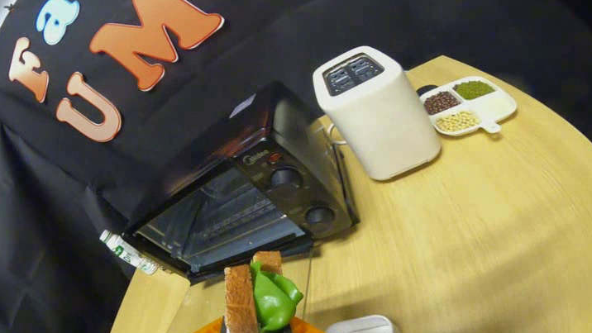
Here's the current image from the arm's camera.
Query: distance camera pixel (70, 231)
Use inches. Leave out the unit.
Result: 29.7
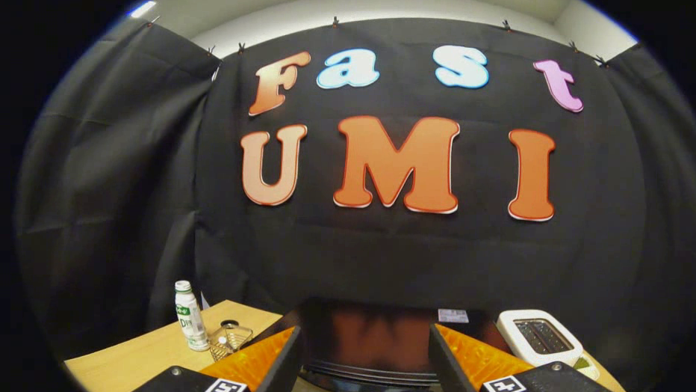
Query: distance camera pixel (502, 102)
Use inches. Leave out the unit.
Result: 22.2
